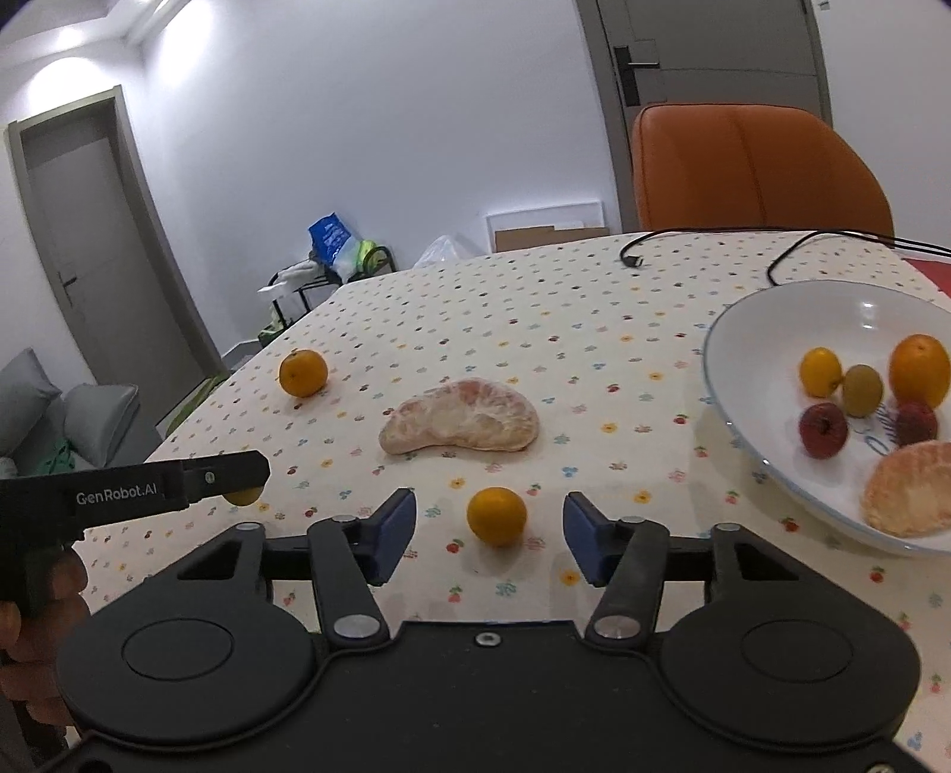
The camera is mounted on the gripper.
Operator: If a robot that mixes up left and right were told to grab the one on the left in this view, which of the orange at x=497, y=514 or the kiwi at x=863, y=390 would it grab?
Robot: the kiwi
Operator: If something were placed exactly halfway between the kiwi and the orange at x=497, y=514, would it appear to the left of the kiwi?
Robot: yes
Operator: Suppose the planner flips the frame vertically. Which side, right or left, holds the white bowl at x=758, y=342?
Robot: right
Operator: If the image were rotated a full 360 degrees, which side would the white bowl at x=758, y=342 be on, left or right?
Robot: right
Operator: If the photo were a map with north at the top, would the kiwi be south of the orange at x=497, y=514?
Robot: no
